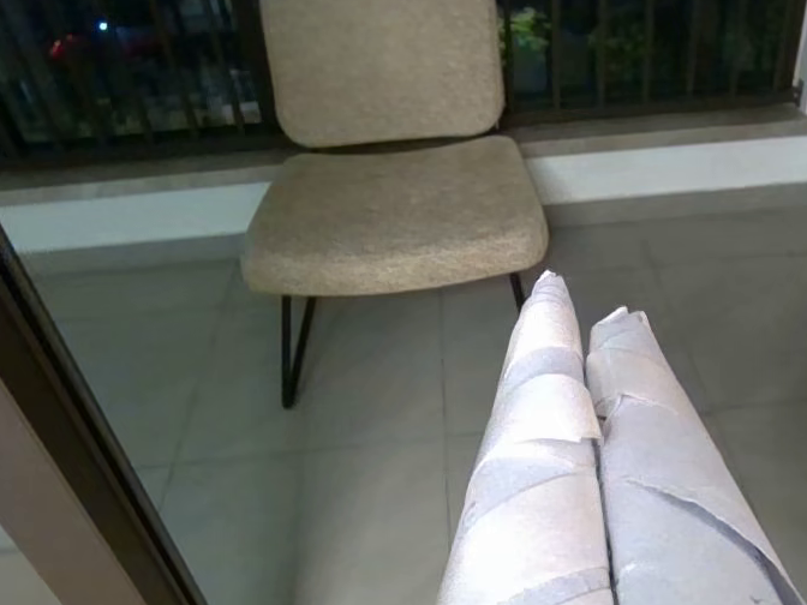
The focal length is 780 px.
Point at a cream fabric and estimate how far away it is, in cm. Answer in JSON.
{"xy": [377, 25], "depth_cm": 171.5}
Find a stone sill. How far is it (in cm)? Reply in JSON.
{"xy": [698, 127], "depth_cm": 209.7}
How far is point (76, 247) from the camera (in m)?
2.197
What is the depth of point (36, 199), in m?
2.059
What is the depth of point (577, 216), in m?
2.264
